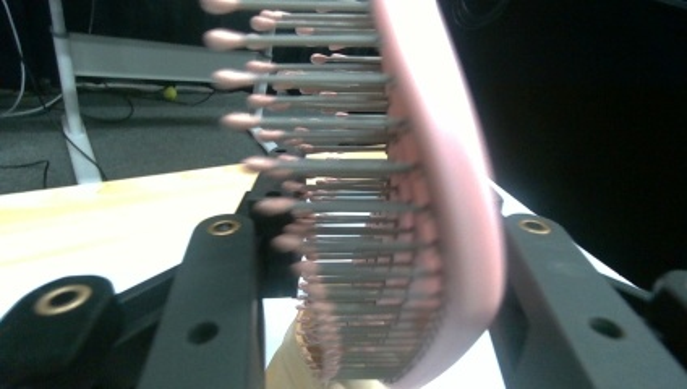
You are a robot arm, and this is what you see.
Measured from the camera, is the surface at (114, 47) farther than the surface at (39, 182)? Answer yes or no.
Answer:
yes
the surface at (213, 156) further from lens than the surface at (83, 148)
Answer yes or no.
Answer:
yes
I want to know how far the surface at (49, 72) is from the surface at (65, 211). Reply in plain English.
Answer:
1.60 m
What's the depth of the surface at (49, 72) in this frame? Reply in plain English.
Answer:
I'd estimate 1.43 m.
